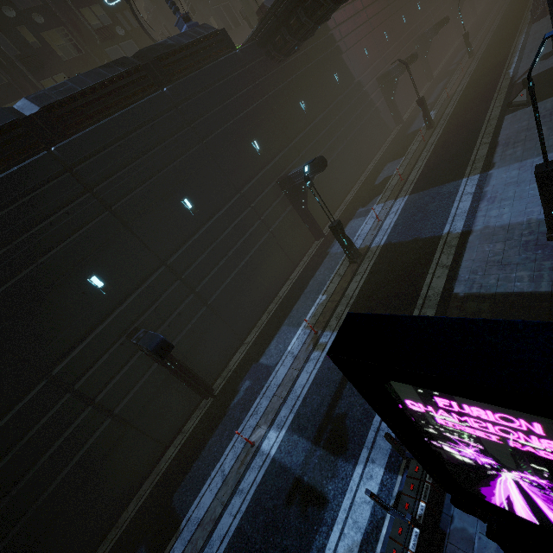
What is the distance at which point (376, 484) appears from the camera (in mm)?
6832

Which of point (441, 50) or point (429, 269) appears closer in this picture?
point (429, 269)

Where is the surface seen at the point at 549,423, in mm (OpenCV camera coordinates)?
(1663, 899, 1687)

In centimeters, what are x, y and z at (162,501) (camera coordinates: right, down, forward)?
(-431, 854, 1049)

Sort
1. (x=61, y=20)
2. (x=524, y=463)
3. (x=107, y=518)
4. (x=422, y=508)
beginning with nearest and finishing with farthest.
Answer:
(x=524, y=463), (x=422, y=508), (x=107, y=518), (x=61, y=20)

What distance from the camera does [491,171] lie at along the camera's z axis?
523 inches

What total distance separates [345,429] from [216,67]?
18342 mm

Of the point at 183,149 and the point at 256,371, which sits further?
the point at 183,149

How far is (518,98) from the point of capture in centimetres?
1611

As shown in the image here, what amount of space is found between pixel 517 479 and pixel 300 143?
1988 cm

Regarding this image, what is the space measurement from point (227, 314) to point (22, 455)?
9136 mm

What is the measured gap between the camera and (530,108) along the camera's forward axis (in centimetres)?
1538

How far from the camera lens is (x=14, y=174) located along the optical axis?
32.1ft

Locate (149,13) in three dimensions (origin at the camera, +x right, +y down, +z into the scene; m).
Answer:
(-13.32, -27.49, 28.89)

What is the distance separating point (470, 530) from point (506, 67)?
3074cm

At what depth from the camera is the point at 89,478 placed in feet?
35.3

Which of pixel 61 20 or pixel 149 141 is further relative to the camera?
pixel 61 20

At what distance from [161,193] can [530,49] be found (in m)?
30.3

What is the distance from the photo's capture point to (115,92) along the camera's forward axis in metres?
12.6

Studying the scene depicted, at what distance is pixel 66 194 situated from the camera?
10.7 m

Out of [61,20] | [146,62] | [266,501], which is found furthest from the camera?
[61,20]

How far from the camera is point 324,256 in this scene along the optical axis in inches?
674

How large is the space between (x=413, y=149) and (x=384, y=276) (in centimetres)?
1418
